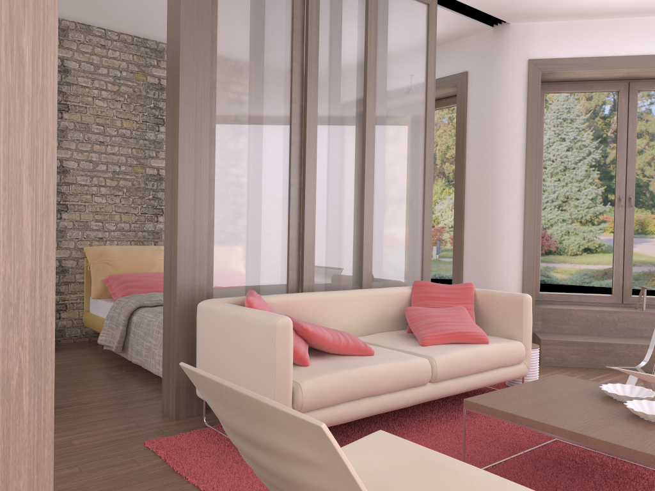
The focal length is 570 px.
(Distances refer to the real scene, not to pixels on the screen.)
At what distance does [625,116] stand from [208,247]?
4443mm

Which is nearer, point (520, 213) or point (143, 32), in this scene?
point (520, 213)

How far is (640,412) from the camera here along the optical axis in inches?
94.2

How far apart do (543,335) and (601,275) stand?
39.6 inches

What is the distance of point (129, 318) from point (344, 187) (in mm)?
2094

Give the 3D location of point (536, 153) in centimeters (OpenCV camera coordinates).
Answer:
(201, -89, 547)

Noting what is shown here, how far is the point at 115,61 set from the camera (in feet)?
19.6

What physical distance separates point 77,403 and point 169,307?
3.21ft

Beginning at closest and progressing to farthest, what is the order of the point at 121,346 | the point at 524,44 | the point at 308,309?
the point at 308,309, the point at 121,346, the point at 524,44

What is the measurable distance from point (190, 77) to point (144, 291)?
8.72 ft

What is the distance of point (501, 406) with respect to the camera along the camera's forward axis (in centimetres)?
256

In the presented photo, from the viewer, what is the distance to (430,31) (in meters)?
4.82

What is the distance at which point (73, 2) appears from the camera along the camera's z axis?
5218 mm

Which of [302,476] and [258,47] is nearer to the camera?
[302,476]

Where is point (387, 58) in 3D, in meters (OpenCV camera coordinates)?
(0.48, -1.49, 4.53)

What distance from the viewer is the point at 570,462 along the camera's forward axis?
2885 millimetres

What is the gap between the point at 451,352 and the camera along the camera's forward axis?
138 inches

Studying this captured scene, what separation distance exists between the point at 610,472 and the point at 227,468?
6.12 ft

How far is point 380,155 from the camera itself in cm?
451

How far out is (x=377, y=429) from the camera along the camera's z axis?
331cm

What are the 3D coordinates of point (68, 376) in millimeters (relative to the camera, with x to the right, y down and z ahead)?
(-2030, 1024, 4440)

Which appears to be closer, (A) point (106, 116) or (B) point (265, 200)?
(B) point (265, 200)

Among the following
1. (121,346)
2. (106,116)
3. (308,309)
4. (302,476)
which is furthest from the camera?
(106,116)
